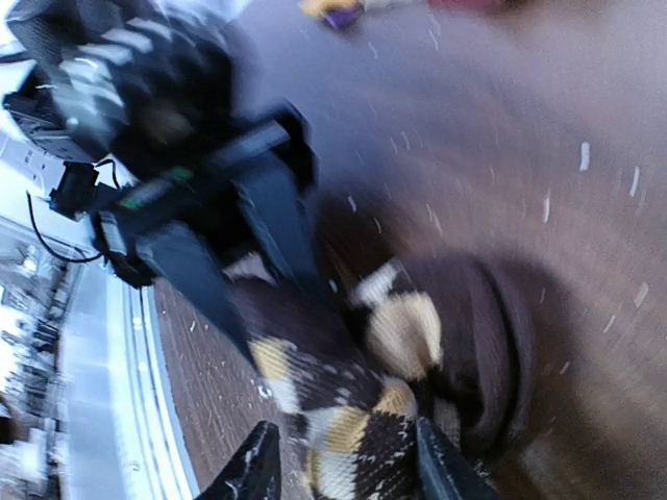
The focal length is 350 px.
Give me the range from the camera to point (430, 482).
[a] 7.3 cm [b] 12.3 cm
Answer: a
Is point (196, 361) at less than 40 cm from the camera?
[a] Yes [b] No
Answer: a
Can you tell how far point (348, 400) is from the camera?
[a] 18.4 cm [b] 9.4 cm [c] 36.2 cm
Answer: b
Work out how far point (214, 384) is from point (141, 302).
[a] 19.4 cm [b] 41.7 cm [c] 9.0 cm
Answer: a
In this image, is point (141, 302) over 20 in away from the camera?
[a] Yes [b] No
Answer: b
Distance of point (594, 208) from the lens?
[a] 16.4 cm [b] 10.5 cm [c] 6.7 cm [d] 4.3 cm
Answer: b
